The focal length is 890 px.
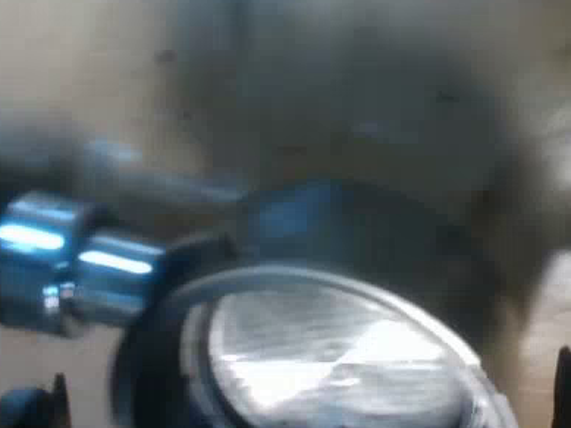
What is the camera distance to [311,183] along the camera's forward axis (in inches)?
5.72

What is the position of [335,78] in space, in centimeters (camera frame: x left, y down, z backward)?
(-0.8, -2.1, -13.7)

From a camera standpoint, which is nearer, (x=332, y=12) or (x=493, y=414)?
(x=493, y=414)

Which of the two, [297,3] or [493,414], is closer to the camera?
[493,414]

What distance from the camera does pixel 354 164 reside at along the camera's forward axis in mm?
142

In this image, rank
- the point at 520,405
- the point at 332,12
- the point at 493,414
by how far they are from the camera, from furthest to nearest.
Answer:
the point at 520,405 > the point at 332,12 > the point at 493,414

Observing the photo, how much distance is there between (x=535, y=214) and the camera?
13.5 cm

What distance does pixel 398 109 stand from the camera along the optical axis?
13.5cm

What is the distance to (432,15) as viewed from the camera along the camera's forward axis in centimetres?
12.6

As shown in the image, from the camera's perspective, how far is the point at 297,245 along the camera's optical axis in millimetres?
120

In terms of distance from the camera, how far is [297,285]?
0.372ft

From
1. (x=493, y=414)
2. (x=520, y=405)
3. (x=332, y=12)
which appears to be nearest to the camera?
(x=493, y=414)

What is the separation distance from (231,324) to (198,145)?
0.032 m

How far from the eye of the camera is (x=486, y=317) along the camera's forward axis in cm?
12.3

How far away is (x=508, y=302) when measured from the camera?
0.143 meters

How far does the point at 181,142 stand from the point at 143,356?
0.132ft

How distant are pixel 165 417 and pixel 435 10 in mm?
72

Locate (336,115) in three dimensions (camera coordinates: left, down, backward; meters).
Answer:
(-0.008, -0.015, -0.139)

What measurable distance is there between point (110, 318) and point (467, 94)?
0.071 metres

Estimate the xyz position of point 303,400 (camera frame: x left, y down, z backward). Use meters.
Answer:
(-0.003, 0.030, -0.142)

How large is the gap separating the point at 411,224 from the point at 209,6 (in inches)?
1.78

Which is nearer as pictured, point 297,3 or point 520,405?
point 297,3

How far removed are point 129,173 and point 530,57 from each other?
0.237 feet
